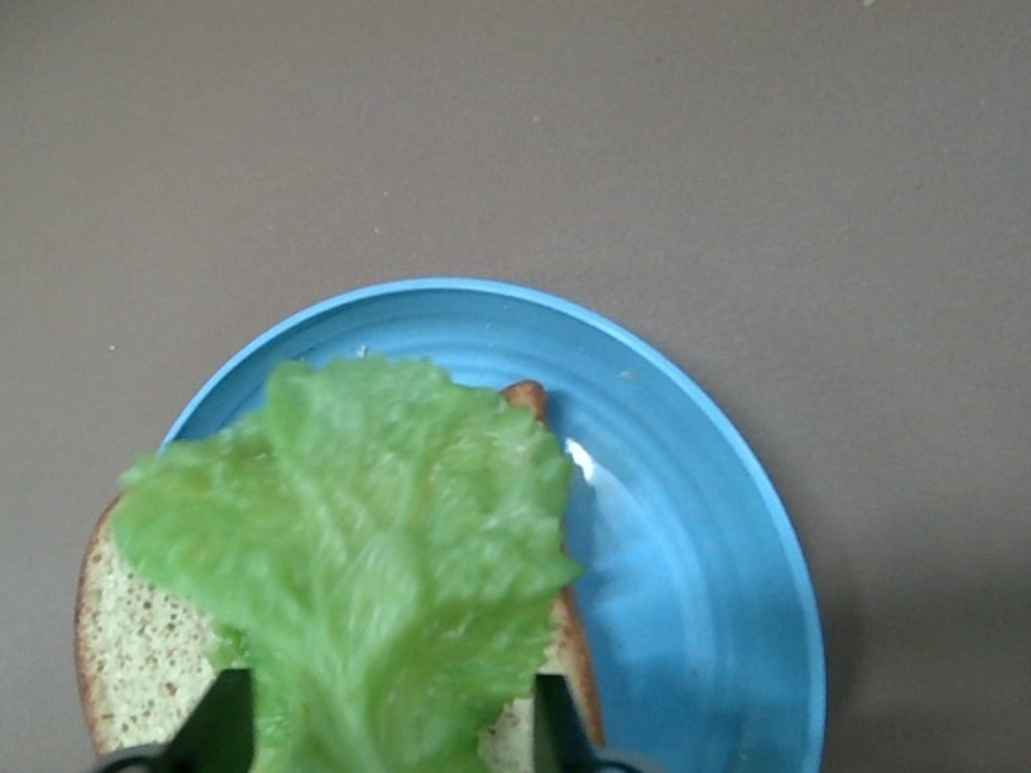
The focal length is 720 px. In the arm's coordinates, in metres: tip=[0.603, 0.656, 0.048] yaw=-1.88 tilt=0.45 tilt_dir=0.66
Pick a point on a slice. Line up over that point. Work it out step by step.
Slice: at (141, 642)
Spot straight below the gripper: (397, 707)
Gap right in the image ≈ -0.079 m
Gap up in the image ≈ 0.010 m
Image right, in the arm's axes = (cos(yaw), sin(yaw)) = (cos(-1.88), sin(-1.88)) = (-0.304, -0.953)
Image up, in the arm's axes = (-sin(yaw), cos(yaw)) = (0.953, -0.304)
Move = gap right × image right + gap up × image up = -0.079 × (-0.304, -0.953) + 0.010 × (0.953, -0.304) = (0.034, 0.072) m
Target = tip + move = (0.603, 0.656) + (0.034, 0.072) = (0.637, 0.728) m
Distance to move = √(0.034² + 0.072²) = 0.080 m
Lined up to begin with (within 0.02 m)? 0.080 ≥ 0.02, so no
